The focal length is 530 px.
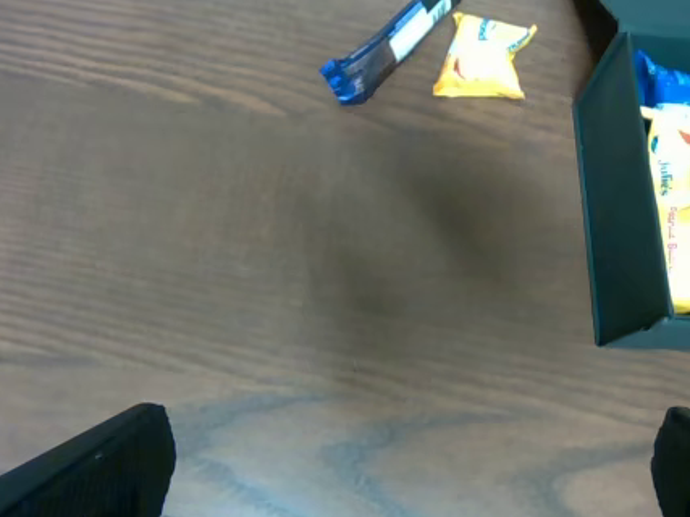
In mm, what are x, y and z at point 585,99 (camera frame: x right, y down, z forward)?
(169, -112, 349)

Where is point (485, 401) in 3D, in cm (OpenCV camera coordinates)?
(8.4, 8.5, 30.6)

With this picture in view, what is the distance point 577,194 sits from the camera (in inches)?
13.65

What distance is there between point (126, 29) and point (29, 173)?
0.414 ft

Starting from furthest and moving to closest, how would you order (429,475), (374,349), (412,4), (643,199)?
1. (412,4)
2. (374,349)
3. (429,475)
4. (643,199)

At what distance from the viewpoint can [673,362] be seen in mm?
308

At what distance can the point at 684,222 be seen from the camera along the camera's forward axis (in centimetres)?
26.1

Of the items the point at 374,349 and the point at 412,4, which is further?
the point at 412,4

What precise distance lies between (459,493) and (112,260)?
0.820 ft

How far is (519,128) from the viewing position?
14.37 inches

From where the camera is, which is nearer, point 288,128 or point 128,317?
point 128,317

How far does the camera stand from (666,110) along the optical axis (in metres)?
0.29

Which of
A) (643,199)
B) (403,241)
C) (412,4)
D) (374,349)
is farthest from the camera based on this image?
(412,4)

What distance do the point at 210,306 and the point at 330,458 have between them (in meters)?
0.12

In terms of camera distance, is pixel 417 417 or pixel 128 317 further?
pixel 128 317

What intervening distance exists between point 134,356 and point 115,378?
0.051 ft

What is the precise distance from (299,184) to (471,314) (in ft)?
0.46

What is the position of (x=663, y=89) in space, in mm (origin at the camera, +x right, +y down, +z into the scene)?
(193, -103, 294)

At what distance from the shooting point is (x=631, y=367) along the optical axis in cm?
30.8

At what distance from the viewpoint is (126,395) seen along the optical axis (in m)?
0.32

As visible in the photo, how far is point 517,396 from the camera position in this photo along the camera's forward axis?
1.002 feet

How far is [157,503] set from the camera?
0.320 feet

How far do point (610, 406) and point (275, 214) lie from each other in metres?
0.24
